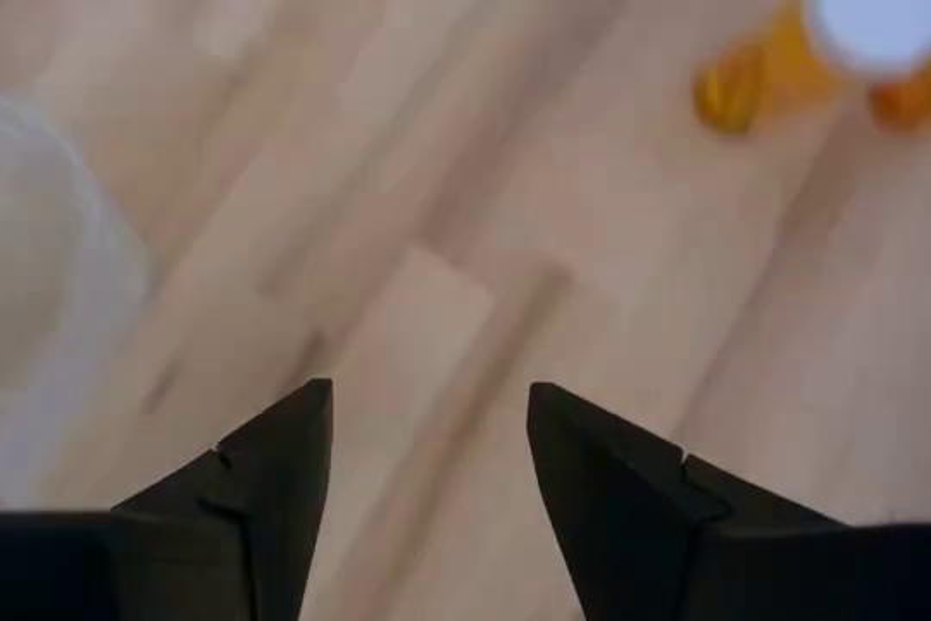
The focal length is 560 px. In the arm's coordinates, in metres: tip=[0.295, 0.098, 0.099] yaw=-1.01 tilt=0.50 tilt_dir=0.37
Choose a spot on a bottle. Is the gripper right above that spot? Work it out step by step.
Bottle: at (831, 43)
Going straight down, the gripper lands at: (388, 404)
Error right in the image ≈ 0.142 m
Error up in the image ≈ 0.117 m
Image right, in the arm's axes = (cos(yaw), sin(yaw)) = (cos(-1.01), sin(-1.01)) = (0.532, -0.847)
Image up, in the arm's axes = (-sin(yaw), cos(yaw)) = (0.847, 0.532)
Move = error right × image right + error up × image up = 0.142 × (0.532, -0.847) + 0.117 × (0.847, 0.532) = (0.175, -0.058) m
Target = tip + move = (0.295, 0.098) + (0.175, -0.058) = (0.470, 0.040) m
Length of the move = √(0.175² + (-0.058)²) = 0.184 m
Lined up (within 0.02 m)? 0.184 ≥ 0.02, so no
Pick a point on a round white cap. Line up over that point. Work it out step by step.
Round white cap: at (874, 33)
Going straight down, the gripper lands at: (388, 404)
Error right in the image ≈ 0.154 m
Error up in the image ≈ 0.119 m
Image right, in the arm's axes = (cos(yaw), sin(yaw)) = (cos(-1.01), sin(-1.01)) = (0.532, -0.847)
Image up, in the arm's axes = (-sin(yaw), cos(yaw)) = (0.847, 0.532)
Move = error right × image right + error up × image up = 0.154 × (0.532, -0.847) + 0.119 × (0.847, 0.532) = (0.183, -0.067) m
Target = tip + move = (0.295, 0.098) + (0.183, -0.067) = (0.478, 0.031) m
Length of the move = √(0.183² + (-0.067)²) = 0.195 m
Lined up already (within 0.02 m)? 0.195 ≥ 0.02, so no
